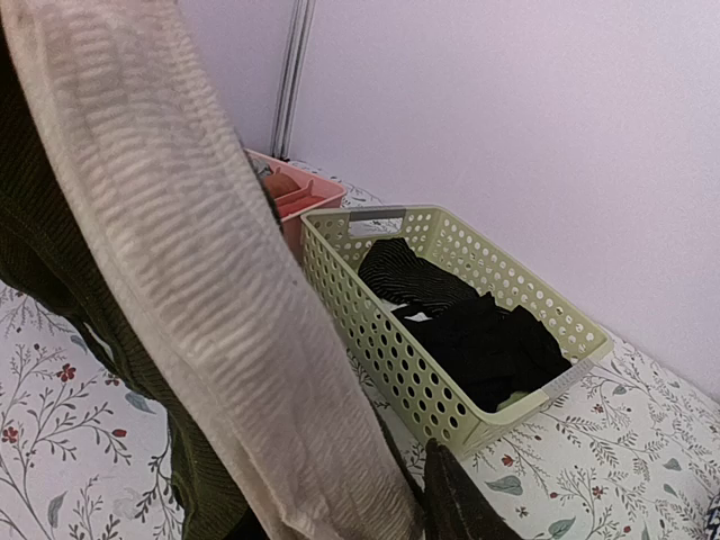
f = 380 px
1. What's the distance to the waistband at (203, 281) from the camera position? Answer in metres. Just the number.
0.049
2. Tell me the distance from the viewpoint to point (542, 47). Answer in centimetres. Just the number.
44.5
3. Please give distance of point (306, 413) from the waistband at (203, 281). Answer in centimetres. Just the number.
2.9
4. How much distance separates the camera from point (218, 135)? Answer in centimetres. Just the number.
5.4
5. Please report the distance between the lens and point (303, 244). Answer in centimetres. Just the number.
41.3
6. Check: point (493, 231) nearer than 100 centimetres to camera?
yes
